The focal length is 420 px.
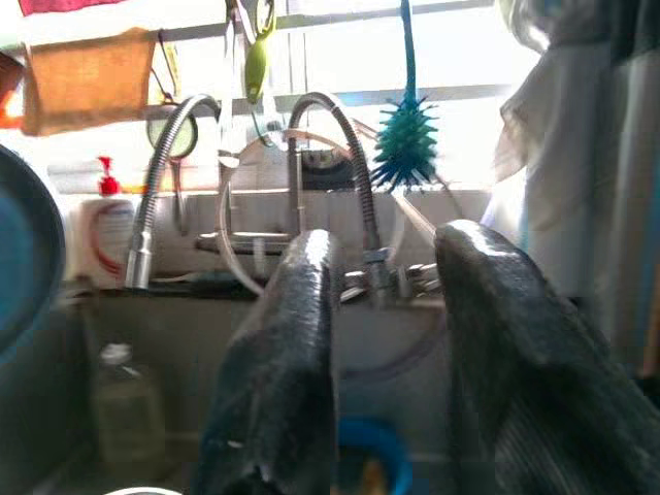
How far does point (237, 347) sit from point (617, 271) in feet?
1.06

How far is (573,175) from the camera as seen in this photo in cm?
35.3

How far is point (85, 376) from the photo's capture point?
58.5 centimetres

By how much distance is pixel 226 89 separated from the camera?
1.741ft

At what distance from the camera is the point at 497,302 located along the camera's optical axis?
64 mm

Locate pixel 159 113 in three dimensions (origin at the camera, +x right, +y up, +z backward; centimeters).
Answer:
(-24.1, 17.8, -59.2)

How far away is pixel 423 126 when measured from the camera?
1.178ft

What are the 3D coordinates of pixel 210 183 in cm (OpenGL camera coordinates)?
(-18.1, 8.6, -64.3)

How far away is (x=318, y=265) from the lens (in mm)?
74

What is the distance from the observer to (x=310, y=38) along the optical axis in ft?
1.85

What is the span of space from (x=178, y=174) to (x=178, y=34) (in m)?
0.20

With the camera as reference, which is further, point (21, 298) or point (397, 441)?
point (397, 441)

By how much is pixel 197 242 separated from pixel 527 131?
415 mm

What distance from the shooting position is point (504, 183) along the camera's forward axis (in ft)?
1.65

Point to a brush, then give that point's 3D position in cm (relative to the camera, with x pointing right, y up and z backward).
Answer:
(407, 135), at (7.1, 9.0, -36.1)

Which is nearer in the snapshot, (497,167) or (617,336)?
(617,336)

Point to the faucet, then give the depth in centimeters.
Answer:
(363, 184), 36.4 centimeters

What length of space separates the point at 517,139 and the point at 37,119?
0.67 m

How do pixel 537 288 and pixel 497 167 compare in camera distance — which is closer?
pixel 537 288
